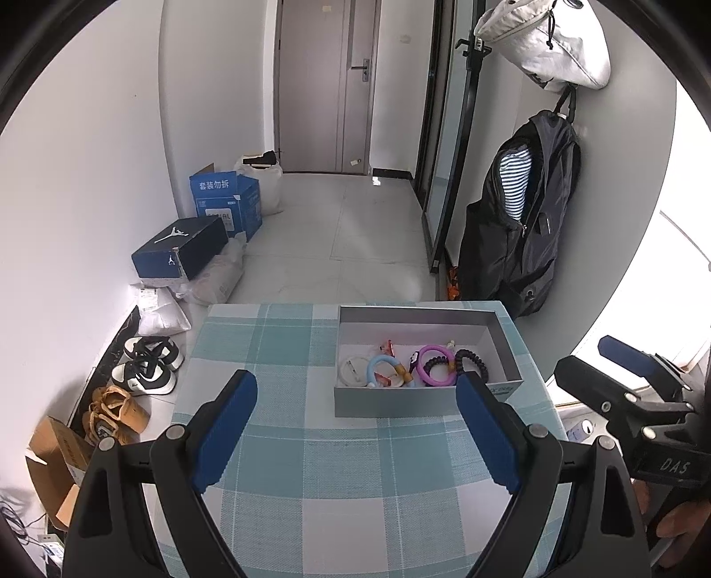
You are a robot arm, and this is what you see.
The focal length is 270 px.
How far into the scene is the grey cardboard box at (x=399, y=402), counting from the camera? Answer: Somewhere near 23.3 cm.
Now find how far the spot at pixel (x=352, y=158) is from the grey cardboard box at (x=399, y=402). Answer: They're about 237.6 cm apart.
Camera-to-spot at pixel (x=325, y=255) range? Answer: Close to 124.9 cm.
